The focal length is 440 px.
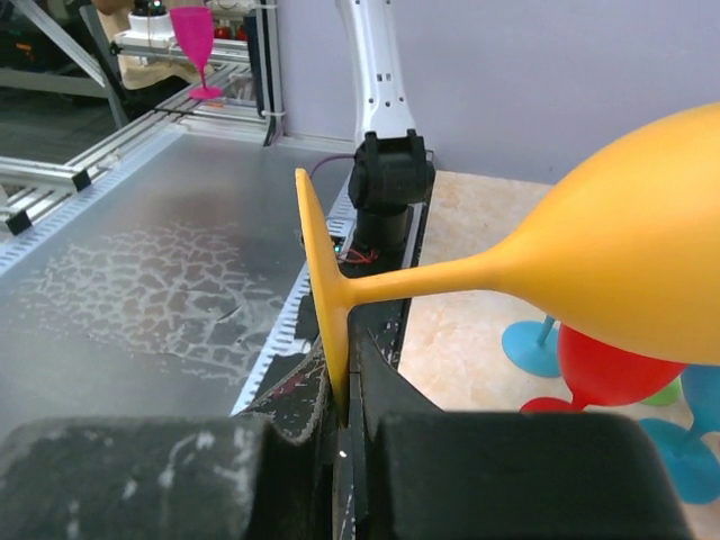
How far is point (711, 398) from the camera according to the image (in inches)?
11.44

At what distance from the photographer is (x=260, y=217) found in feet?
2.044

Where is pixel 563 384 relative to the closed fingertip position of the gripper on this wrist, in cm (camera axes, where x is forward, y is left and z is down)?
(27.8, -20.2, 8.7)

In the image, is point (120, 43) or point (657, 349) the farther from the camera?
point (120, 43)

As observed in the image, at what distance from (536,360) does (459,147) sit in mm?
468

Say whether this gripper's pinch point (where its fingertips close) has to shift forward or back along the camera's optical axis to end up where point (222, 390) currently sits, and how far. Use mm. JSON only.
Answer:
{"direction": "forward", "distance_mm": 254}

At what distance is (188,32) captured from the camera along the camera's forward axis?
2.932 ft

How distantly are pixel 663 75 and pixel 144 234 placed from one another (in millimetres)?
784

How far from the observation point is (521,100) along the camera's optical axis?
0.718 m

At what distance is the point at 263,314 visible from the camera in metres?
0.478

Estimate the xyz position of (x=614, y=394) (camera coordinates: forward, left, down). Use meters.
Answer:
(0.290, -0.169, 0.080)

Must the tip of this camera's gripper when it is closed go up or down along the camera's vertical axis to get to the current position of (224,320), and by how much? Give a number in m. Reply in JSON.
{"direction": "down", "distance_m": 0.029}

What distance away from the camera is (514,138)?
75.9 centimetres

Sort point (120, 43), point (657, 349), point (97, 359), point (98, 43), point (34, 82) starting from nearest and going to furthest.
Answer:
point (657, 349) < point (97, 359) < point (120, 43) < point (98, 43) < point (34, 82)

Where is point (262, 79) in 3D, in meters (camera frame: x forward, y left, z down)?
(0.775, 0.172, -0.344)

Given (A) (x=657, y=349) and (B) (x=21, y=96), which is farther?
(B) (x=21, y=96)

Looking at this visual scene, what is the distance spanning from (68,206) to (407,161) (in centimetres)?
49.6

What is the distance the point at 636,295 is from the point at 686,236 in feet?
0.058

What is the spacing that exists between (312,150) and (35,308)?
49.5 centimetres

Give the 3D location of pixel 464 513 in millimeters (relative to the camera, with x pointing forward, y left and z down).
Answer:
(30, -7, 16)

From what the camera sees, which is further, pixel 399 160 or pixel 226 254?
pixel 226 254

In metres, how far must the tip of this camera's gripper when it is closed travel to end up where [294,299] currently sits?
0.357

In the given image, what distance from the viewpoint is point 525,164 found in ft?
2.570

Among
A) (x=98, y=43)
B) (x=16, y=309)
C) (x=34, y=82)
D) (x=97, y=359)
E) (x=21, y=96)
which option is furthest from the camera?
(x=21, y=96)

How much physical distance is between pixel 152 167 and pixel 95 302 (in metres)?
0.324

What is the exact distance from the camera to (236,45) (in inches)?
48.19

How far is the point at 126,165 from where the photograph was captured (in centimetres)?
72.6
